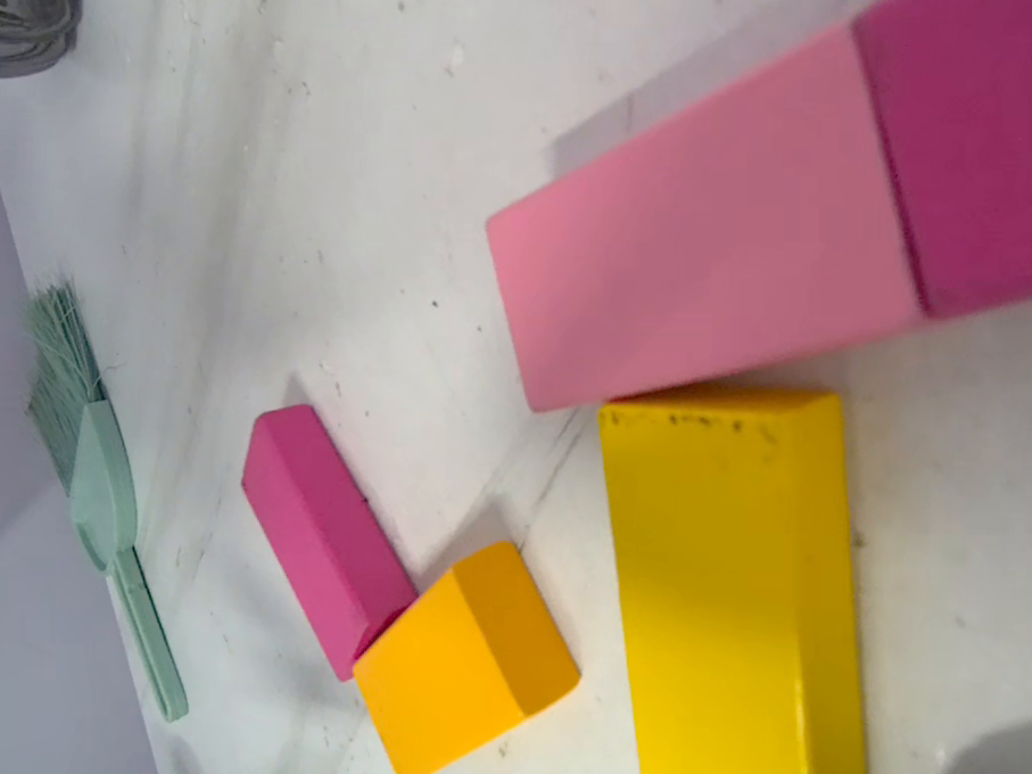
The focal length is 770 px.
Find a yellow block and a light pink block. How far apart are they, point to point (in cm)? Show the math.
Yellow block: at (739, 701), depth ≈ 9.9 cm
Light pink block: at (703, 243), depth ≈ 8.8 cm
Gap in the image plane ≈ 5.3 cm
Depth gap = 9.9 - 8.8 = 1.1 cm
Distance = sqrt(gap in the image plane^2 + depth gap^2) = sqrt(5.3^2 + 1.1^2) = 5.4 cm
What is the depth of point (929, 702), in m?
0.096
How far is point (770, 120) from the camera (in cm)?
7.9
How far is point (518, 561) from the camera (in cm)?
14.9
